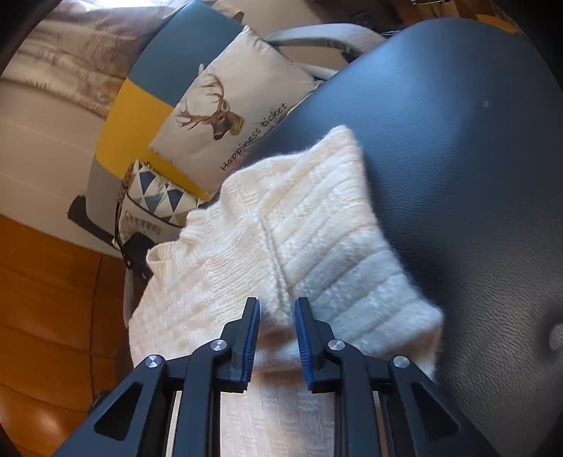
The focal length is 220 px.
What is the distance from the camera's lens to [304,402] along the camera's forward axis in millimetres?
104

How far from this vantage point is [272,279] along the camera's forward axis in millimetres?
127

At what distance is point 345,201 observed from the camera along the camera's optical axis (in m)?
0.106

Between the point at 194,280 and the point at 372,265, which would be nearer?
the point at 372,265

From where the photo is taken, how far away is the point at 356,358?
0.066 m

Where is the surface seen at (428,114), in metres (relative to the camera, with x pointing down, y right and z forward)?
(-0.093, 0.107, 0.103)

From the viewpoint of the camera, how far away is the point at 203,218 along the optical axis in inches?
9.57

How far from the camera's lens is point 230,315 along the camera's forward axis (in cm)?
14.6

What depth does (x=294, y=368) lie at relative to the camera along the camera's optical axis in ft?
0.367

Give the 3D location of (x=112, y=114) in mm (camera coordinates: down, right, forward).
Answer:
(-505, -631, 532)

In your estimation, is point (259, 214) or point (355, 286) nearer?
point (355, 286)

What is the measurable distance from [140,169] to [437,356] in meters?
0.835

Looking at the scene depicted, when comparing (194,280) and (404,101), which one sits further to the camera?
(194,280)

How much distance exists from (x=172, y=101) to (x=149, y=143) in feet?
0.576

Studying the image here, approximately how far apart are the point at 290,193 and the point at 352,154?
0.162 ft

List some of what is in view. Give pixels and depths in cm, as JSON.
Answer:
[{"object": "triangle-pattern cushion", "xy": [159, 200], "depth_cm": 67.1}, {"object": "deer-print cushion", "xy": [232, 105], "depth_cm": 49.0}, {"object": "sweater", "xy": [299, 218], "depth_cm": 13.4}]

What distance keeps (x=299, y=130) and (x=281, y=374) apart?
214mm

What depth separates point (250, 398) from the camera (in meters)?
0.133
